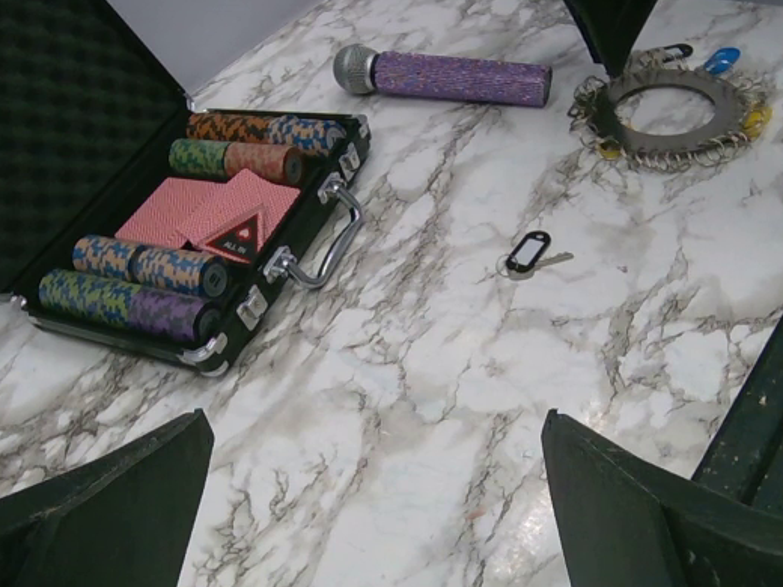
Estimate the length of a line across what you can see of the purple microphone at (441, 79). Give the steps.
Real span ≈ 3.9 cm
Opposite edges: (440, 98), (443, 58)
Apparent span = √((443 - 440)² + (98 - 58)²) = 40 px
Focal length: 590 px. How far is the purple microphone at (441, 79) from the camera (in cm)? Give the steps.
Distance from the camera = focal length × real span / apparent span = 590 × 3.9 / 40 = 57.5 cm
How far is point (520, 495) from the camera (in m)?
0.354
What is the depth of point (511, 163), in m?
0.540
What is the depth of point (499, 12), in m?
0.716
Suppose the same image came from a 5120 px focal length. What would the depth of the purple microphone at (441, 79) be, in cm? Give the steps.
Distance from the camera = focal length × real span / apparent span = 5120 × 3.9 / 40 = 499.2 cm
